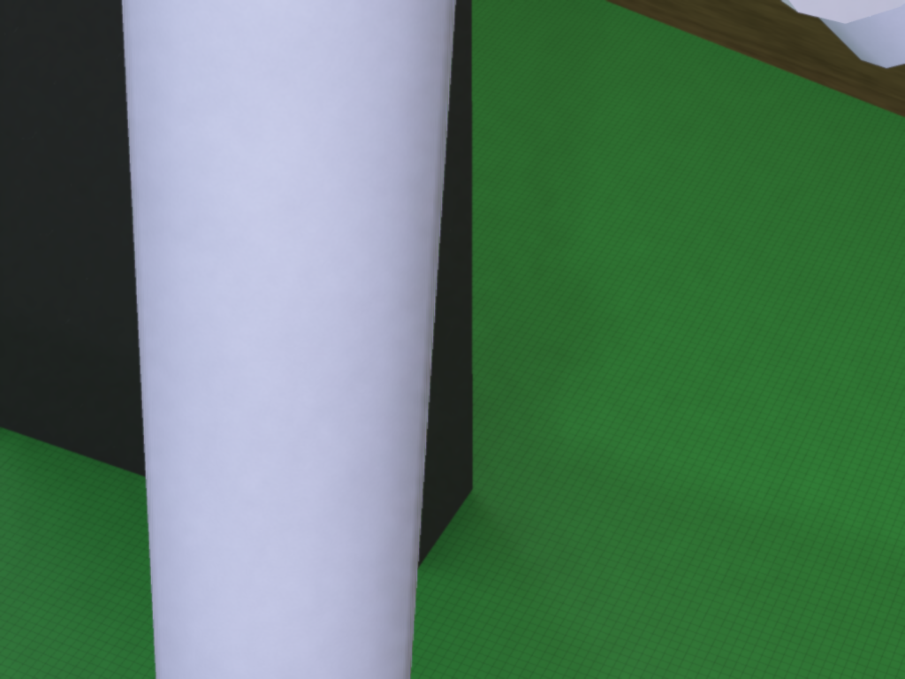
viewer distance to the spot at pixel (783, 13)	10.2 feet
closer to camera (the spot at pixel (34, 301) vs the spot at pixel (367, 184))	The spot at pixel (367, 184)
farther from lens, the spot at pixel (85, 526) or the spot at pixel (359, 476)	The spot at pixel (85, 526)
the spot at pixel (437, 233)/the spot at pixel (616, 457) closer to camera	The spot at pixel (437, 233)
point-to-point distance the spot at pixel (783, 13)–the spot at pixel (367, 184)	9.4 feet
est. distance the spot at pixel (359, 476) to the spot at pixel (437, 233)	0.2 feet
